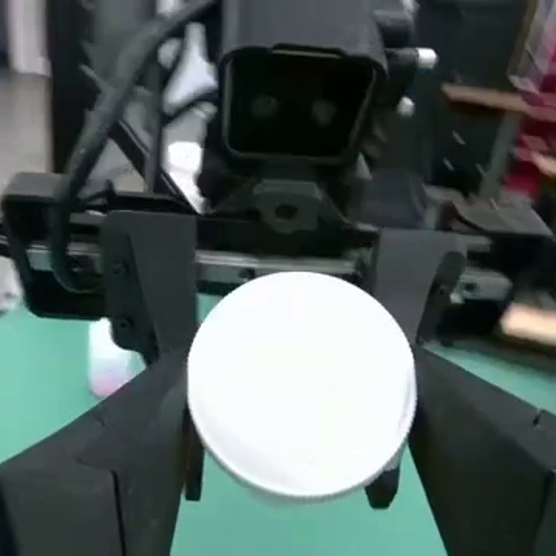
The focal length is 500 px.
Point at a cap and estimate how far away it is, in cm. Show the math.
Position in the image: (301, 388)
Opposite edges: (301, 272), (301, 499)
Apparent size = 499 - 272 = 227 px
Physical size ≈ 4.5 cm
Depth = focal length · physical size / apparent size = 500 · 4.5 / 227 = 9.9 cm
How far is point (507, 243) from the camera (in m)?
0.17
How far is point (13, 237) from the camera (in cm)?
16.5
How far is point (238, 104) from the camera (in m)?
0.15
